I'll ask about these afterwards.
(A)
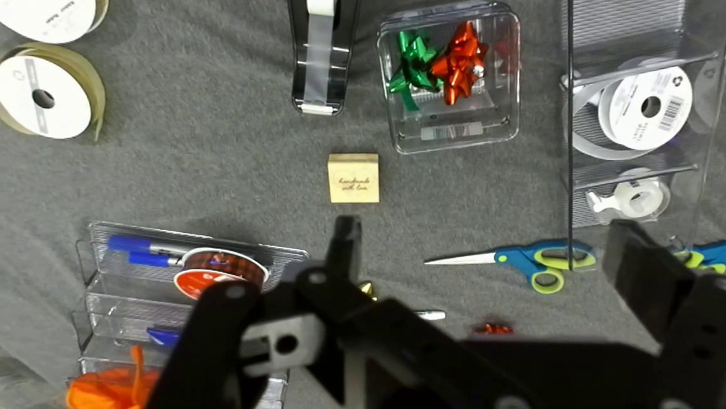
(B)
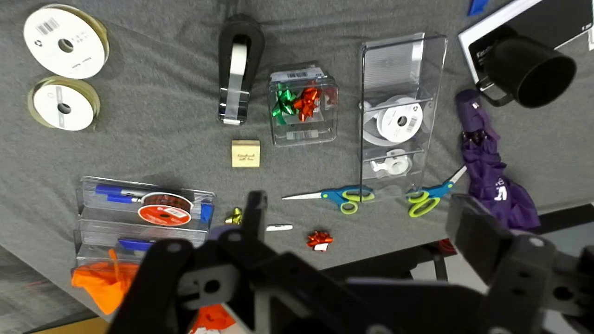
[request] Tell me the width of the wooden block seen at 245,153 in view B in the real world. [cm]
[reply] about 5.4cm
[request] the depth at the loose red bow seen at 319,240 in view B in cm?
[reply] about 83.9cm
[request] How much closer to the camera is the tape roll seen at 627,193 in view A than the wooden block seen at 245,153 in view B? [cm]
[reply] 14.0cm
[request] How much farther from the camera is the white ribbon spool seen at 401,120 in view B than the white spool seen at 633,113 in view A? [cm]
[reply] 20.3cm
